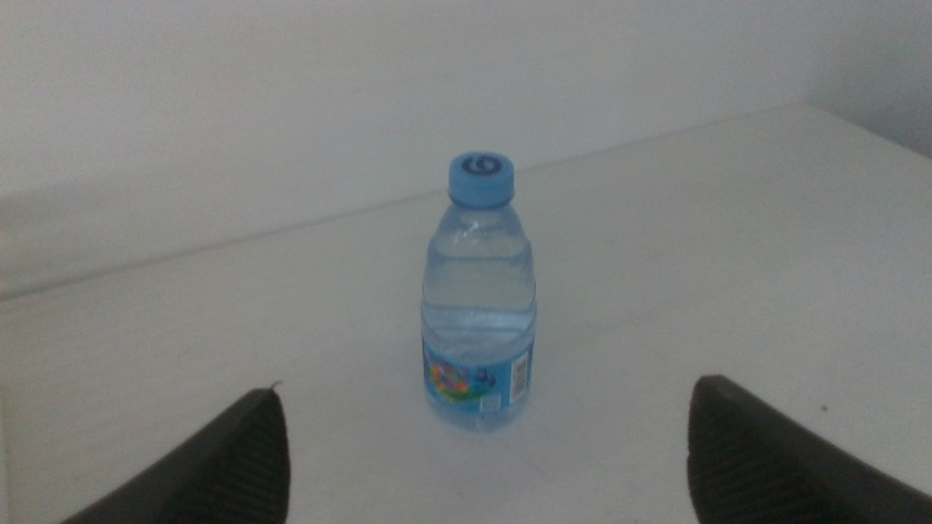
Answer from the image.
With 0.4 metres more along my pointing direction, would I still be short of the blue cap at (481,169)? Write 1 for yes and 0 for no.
0
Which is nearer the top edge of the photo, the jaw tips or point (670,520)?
the jaw tips
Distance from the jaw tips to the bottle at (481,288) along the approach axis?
19.6 centimetres
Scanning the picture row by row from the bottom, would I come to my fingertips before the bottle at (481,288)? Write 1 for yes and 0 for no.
1
